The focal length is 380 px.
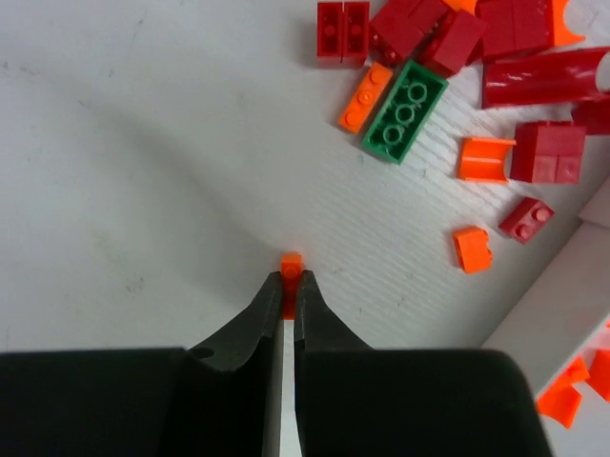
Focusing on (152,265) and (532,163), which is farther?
(152,265)

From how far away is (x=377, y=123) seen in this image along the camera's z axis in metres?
0.130

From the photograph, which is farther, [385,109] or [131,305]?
[131,305]

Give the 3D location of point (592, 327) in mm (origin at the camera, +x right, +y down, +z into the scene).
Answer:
(87, 29, 113)

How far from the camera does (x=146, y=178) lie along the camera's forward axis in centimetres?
14.7

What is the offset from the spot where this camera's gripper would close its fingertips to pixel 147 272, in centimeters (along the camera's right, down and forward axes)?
(-6.1, -0.2, 0.7)

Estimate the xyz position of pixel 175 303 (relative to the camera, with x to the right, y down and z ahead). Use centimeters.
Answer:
(-5.5, 3.0, 15.9)

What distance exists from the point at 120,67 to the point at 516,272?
0.562ft

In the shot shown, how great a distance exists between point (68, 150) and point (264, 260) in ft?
0.288

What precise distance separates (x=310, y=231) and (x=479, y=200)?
0.066 metres

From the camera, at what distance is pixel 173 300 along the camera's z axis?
0.158 meters

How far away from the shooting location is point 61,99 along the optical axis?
0.463 ft

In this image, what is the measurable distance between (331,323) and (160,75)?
0.110 meters

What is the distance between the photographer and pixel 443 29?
11.4cm

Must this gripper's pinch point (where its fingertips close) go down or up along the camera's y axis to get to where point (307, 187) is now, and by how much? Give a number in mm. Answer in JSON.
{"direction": "up", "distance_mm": 36}

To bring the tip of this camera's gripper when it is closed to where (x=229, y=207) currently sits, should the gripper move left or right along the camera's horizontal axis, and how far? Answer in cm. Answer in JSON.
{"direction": "left", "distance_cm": 2.5}

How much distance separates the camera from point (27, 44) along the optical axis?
0.449 ft

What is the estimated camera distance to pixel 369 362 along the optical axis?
33 mm

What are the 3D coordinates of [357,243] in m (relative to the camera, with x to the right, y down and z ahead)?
(0.020, 0.005, 0.150)

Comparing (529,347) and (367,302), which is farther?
(367,302)

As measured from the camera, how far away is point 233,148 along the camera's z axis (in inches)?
5.62

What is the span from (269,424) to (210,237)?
0.302 feet

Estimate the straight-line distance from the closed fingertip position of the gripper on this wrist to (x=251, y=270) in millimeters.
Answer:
18

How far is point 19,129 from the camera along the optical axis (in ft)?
0.474

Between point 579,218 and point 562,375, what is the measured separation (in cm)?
6.1
